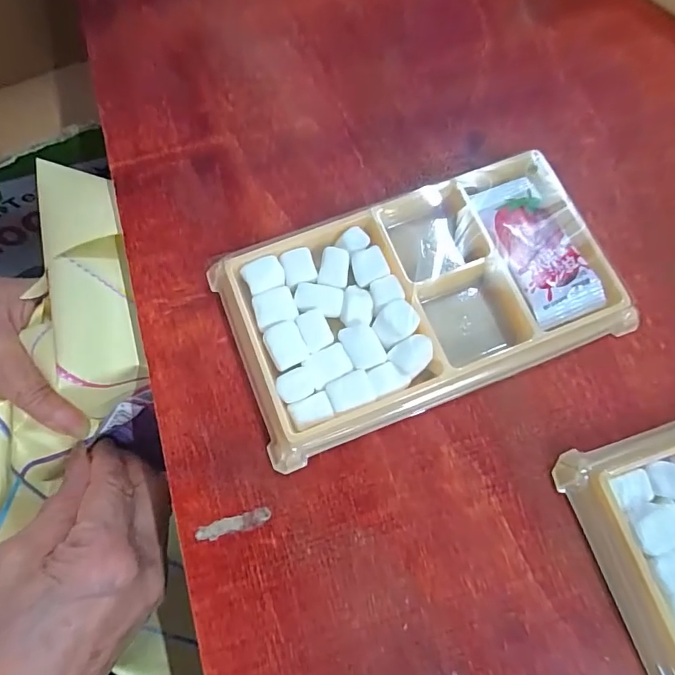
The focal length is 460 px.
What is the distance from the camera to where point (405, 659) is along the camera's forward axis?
0.140 m

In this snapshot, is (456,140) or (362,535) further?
(456,140)

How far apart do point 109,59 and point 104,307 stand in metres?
0.111

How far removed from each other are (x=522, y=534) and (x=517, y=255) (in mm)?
95

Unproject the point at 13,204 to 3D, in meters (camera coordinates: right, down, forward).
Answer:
(-0.273, -0.112, 0.386)

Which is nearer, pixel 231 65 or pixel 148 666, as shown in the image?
pixel 231 65

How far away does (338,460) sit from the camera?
0.510 ft

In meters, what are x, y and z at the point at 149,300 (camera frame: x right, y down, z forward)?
(-0.071, -0.014, 0.172)

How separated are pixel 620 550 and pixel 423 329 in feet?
0.296

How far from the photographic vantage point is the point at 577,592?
0.472 ft

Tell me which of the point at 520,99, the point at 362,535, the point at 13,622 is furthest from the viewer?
the point at 520,99

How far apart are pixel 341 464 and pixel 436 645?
6.1 cm

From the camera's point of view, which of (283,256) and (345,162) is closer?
(283,256)

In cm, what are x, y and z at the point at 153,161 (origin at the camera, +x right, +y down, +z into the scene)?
(-7.6, -7.2, 18.8)

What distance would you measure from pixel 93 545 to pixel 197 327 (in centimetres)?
10.1

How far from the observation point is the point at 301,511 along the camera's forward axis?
0.151 metres

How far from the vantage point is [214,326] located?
0.169 metres

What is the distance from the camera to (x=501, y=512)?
0.151m

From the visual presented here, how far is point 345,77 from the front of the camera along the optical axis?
0.199 metres

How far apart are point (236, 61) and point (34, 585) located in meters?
0.232

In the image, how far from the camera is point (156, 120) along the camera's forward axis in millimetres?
193

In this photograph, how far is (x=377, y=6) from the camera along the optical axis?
0.684ft

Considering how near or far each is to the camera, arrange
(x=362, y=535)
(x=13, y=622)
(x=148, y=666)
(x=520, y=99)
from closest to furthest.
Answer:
(x=362, y=535) → (x=13, y=622) → (x=520, y=99) → (x=148, y=666)
